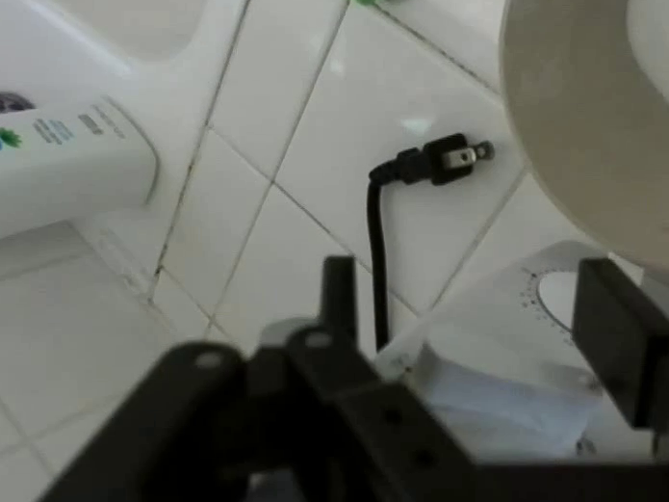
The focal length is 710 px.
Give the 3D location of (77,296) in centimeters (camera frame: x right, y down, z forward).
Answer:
(-16.6, 2.9, 46.0)

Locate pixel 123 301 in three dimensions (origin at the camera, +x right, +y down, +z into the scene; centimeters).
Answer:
(-14.0, 3.3, 47.3)

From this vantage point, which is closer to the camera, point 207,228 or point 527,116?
point 527,116

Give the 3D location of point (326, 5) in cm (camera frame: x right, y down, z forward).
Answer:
(-0.4, -11.5, 32.6)

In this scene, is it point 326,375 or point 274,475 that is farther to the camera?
point 274,475

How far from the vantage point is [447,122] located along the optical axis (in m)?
0.304

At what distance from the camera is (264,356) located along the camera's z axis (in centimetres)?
12.8

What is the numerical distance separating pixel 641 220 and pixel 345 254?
6.63 inches

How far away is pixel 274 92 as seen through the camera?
0.361 meters

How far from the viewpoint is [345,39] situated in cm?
32.5

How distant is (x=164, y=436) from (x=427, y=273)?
24.1cm

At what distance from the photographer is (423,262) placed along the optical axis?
1.087ft

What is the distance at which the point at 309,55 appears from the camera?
0.341 meters

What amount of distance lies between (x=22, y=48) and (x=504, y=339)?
445 millimetres

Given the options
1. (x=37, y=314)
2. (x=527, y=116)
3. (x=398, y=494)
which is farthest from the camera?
(x=37, y=314)

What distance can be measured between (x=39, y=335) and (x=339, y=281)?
32.9cm

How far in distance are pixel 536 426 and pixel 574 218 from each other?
8.6 cm

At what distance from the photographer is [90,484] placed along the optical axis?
0.299ft

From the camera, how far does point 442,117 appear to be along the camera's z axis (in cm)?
30.4

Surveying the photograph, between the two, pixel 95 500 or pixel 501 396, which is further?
pixel 501 396

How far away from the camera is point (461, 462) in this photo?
89 mm

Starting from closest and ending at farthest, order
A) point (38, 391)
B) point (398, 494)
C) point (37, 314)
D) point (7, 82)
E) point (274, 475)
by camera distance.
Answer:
point (398, 494)
point (274, 475)
point (38, 391)
point (37, 314)
point (7, 82)

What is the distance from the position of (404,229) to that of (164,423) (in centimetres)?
23.9
